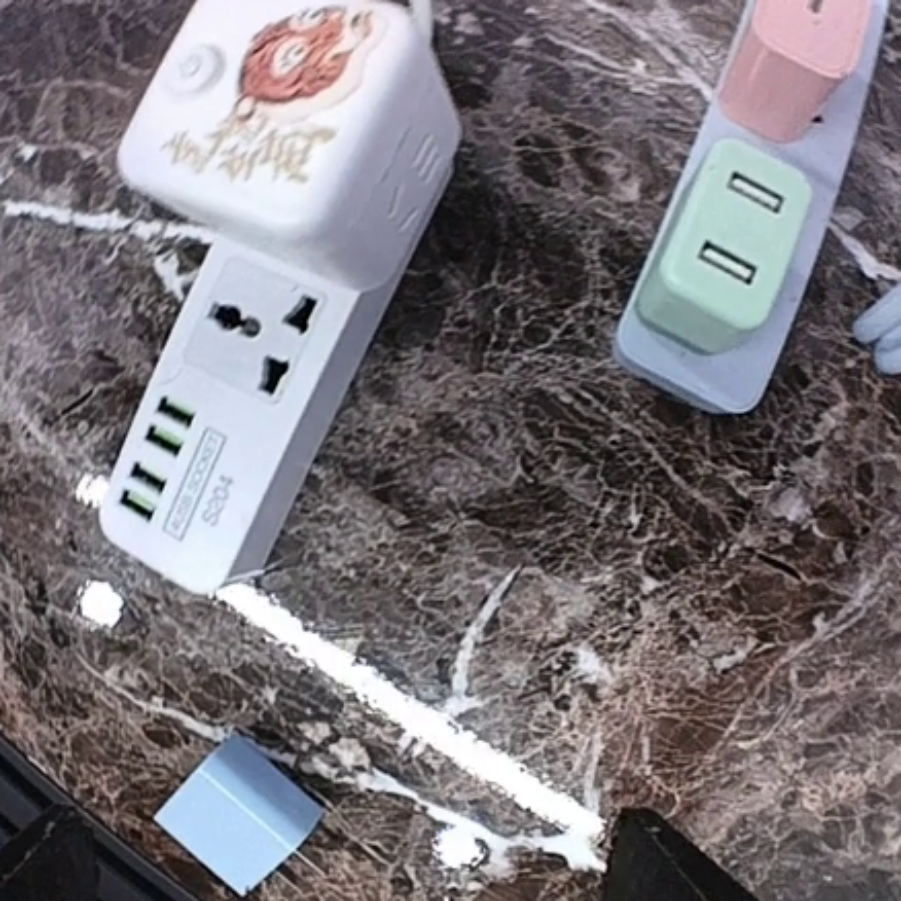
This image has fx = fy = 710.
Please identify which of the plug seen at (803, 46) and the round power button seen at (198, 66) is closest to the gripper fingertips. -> round power button
